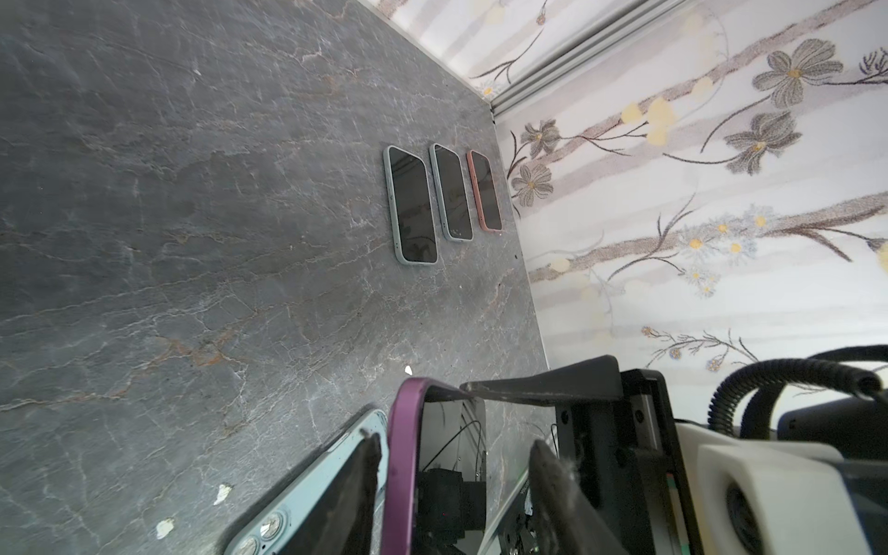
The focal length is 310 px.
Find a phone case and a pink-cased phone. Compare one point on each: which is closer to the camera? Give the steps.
Phone case: at (439, 189), depth ≈ 48.8 cm
Pink-cased phone: at (485, 191), depth ≈ 61.0 cm
Compare the depths: 48.8 < 61.0
Answer: phone case
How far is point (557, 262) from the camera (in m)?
0.774
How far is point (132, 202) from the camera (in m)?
0.205
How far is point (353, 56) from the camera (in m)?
0.403
